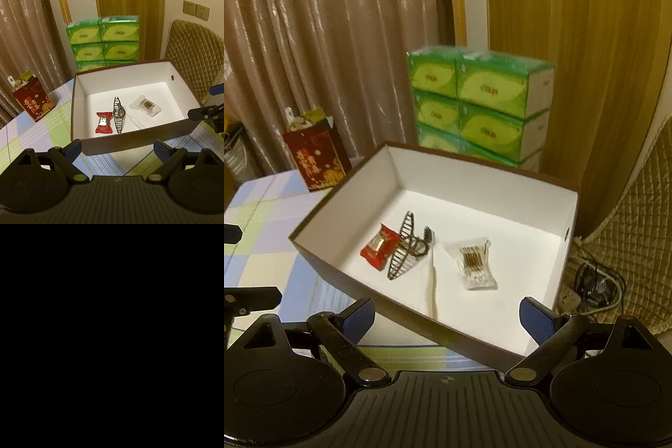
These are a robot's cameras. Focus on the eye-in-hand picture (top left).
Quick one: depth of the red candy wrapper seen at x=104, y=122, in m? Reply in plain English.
Seen from the camera, the red candy wrapper seen at x=104, y=122 lies at a depth of 0.384 meters.

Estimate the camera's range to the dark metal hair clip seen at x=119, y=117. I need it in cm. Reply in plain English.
The distance from the camera to the dark metal hair clip seen at x=119, y=117 is 40.4 centimeters.

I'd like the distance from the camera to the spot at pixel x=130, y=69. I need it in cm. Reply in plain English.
The distance between the lens and the spot at pixel x=130, y=69 is 41.8 centimeters.

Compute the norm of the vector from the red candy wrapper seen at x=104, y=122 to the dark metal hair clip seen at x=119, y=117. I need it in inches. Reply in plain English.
distance from the red candy wrapper seen at x=104, y=122 to the dark metal hair clip seen at x=119, y=117 is roughly 2.1 inches

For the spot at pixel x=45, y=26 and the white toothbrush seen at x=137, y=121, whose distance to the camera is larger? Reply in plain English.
Between the spot at pixel x=45, y=26 and the white toothbrush seen at x=137, y=121, the more distant from the lens is the spot at pixel x=45, y=26.

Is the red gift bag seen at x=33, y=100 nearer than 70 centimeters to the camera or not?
yes

